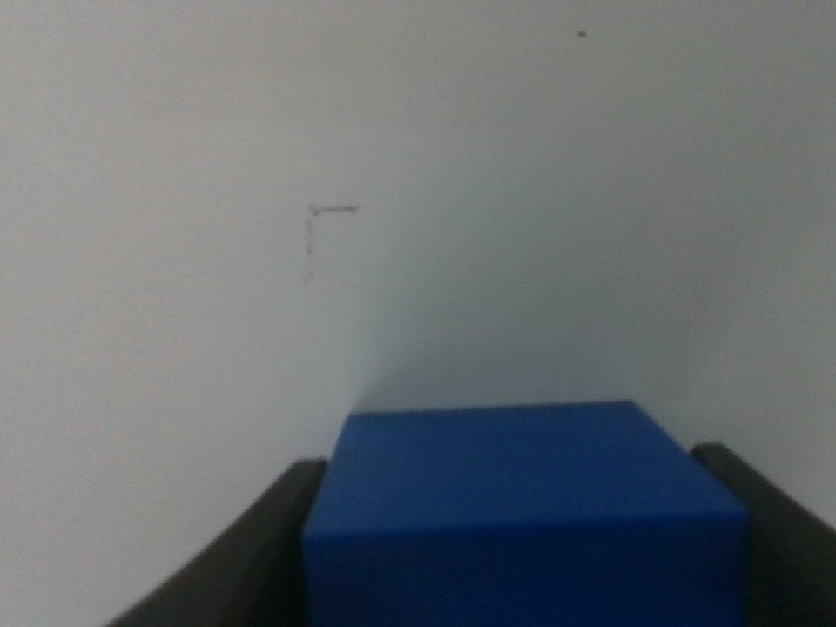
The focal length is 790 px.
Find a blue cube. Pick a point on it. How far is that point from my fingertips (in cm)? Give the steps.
Where the fingertips would meet: at (516, 519), depth ~ 11.9 cm
Blue cube: at (519, 516), depth ~ 9.9 cm
Ahead = object depth - fingertip depth = 9.9 - 11.9 = -2.0 cm
Right of the fingertips ~ 0.0 cm
Down from the fingertips ~ -0.6 cm
Distance = sqrt(ahead**2 + right**2 + down**2) = sqrt((-2.0)**2 + 0.0**2 + (-0.6)**2) = 2.1 cm
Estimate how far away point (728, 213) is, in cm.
15.2
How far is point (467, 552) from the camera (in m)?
0.097
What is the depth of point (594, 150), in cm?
14.8
